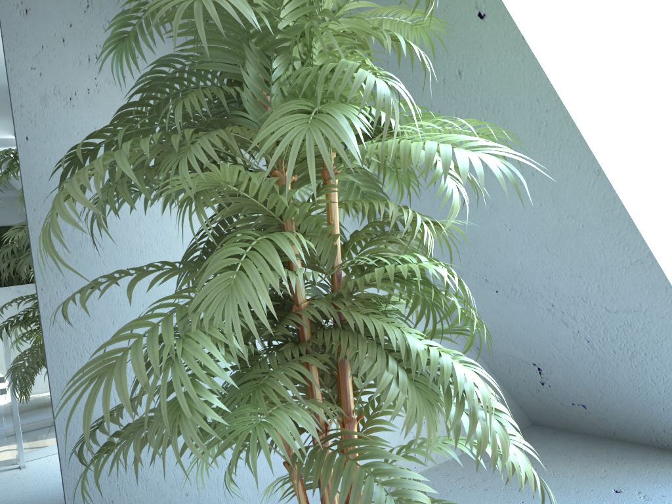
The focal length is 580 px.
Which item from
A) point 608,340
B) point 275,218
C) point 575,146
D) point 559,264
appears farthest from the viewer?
point 608,340

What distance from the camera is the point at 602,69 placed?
1.74 meters

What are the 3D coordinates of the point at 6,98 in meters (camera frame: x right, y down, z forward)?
(-1.06, -0.49, 1.88)

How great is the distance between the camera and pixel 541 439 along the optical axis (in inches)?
112

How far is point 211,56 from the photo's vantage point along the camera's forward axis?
3.83 feet

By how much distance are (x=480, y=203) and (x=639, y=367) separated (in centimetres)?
89

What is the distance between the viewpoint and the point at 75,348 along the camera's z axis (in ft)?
6.26

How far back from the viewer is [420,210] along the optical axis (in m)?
2.35

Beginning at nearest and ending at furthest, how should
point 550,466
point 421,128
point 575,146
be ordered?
point 421,128
point 575,146
point 550,466

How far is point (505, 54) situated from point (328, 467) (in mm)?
1207

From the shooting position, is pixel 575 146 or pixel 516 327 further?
pixel 516 327

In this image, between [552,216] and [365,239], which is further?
[552,216]

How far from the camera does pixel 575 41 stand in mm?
1671

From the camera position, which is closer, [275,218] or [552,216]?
[275,218]

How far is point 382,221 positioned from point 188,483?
4.42 feet

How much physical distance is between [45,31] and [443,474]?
7.66ft

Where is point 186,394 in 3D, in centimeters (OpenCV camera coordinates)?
(-21, 20, 83)

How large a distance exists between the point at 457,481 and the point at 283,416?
6.07 ft

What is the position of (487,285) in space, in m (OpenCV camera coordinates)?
(0.64, 0.14, 2.44)

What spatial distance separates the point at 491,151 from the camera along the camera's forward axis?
84 centimetres

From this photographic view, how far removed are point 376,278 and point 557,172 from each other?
40.7 inches

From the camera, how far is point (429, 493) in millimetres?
2398

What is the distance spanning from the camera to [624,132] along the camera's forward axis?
1.77m
